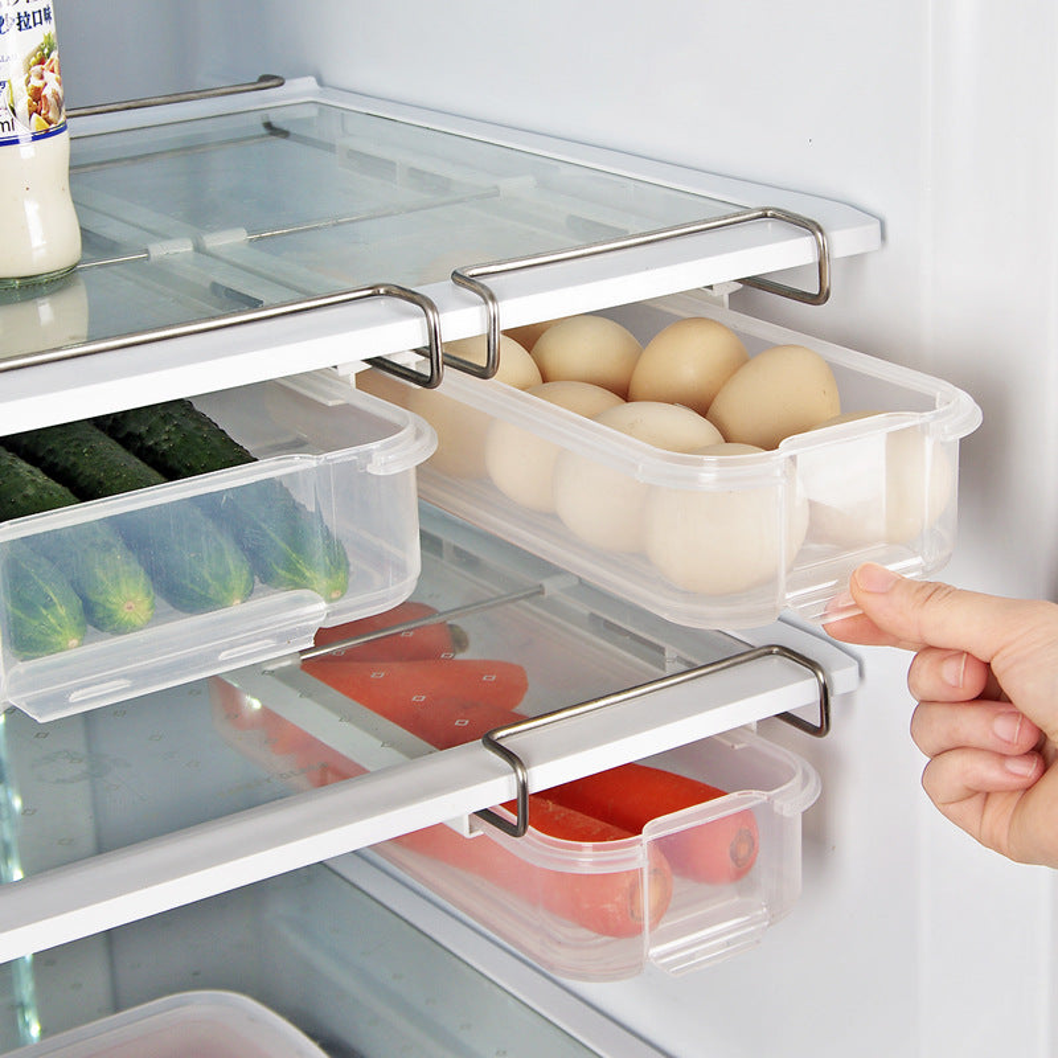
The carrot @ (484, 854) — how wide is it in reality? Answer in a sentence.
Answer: The breadth of the carrot @ (484, 854) is about 38 mm.
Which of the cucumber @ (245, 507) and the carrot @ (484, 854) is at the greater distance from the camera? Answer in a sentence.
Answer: Looking at the cucumber @ (245, 507) and the carrot @ (484, 854), the one further back is the carrot.
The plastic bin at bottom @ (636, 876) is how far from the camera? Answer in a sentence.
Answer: The plastic bin at bottom @ (636, 876) sits 963 mm from the camera.
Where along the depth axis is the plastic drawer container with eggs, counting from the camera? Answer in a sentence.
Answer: From the lens, the plastic drawer container with eggs is about 844 mm away.
